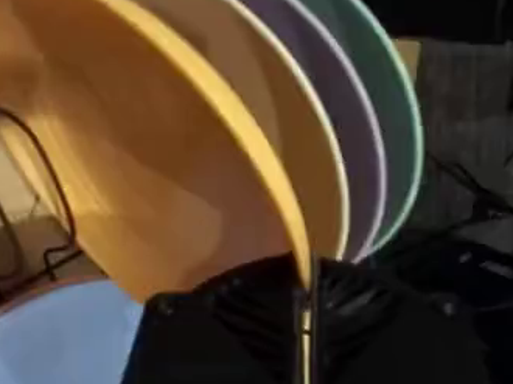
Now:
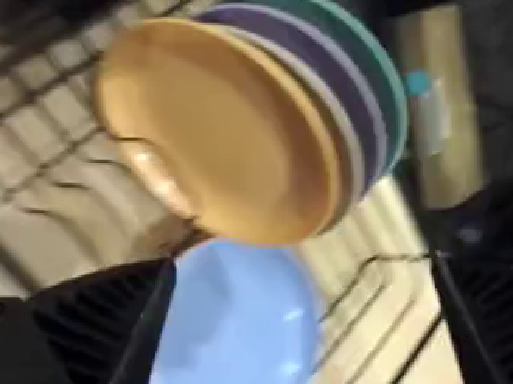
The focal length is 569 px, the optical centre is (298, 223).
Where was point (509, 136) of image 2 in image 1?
[430, 185]
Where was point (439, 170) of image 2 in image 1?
hidden
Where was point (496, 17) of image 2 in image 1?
[451, 67]
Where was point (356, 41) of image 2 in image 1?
[385, 75]
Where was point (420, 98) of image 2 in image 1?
hidden
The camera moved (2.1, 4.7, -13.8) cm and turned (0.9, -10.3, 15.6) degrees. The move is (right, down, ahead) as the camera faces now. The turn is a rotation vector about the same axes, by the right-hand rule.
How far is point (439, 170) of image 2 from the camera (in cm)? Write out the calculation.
In image 1: hidden, so can't triangulate
Depth ≈ 193.7 cm
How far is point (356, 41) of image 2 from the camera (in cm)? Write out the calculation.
In image 1: (385, 75)
Lens distortion: small
With the camera's turn undone = (385, 75) rotated by (-0.9, 10.3, -15.6) degrees = (448, 46)
Parallax in x = 448 − 356 = 92 px
Pixels from centre = 448 − 298 = 150 px
Depth = (focal length × move right − pixels from centre × move ahead) ÷ parallax = (569 × 2.1 − 150 × (-13.8)) ÷ 92 = (1194.9 − (-2070)) ÷ 92 = 3264.9 ÷ 92 = 35.5 cm
